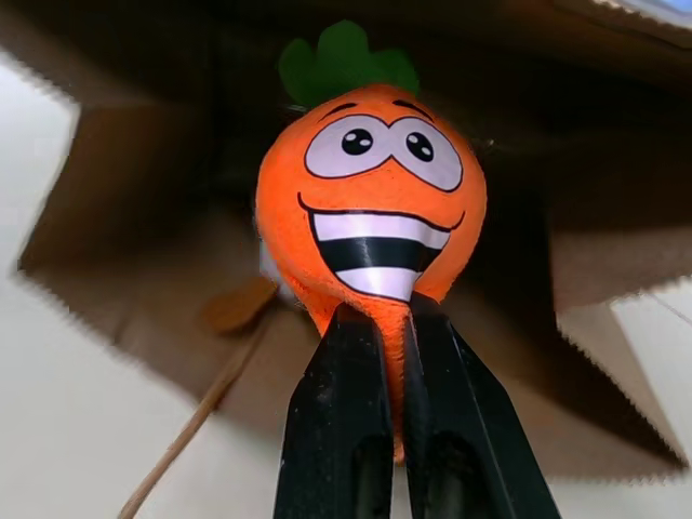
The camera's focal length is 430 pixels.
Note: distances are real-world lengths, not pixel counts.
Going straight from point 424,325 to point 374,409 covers 21 mm.
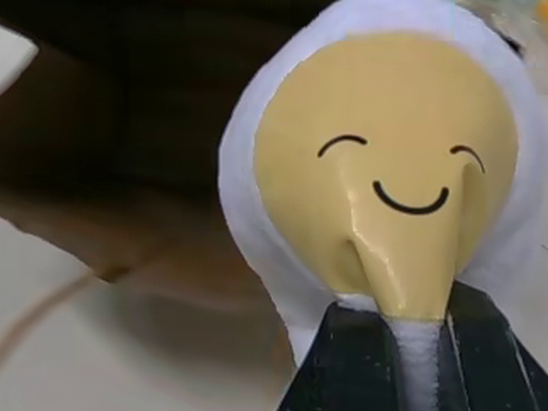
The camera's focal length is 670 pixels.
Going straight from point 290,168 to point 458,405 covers 43 mm.
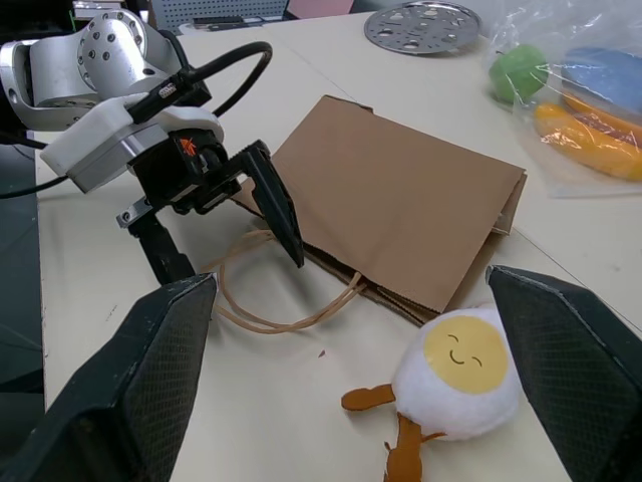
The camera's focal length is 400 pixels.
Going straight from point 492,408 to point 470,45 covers 649 mm.
